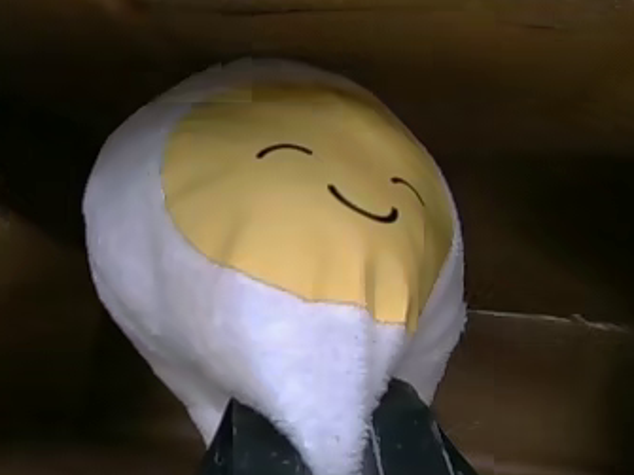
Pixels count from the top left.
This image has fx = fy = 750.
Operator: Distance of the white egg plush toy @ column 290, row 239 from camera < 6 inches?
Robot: yes
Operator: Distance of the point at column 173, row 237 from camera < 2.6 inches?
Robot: no
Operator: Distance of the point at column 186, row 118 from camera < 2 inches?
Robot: no
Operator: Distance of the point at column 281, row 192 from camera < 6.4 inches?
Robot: yes
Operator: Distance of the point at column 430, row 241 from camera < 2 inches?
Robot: no
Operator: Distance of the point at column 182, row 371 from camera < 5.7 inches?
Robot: yes
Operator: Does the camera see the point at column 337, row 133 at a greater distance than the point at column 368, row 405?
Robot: yes
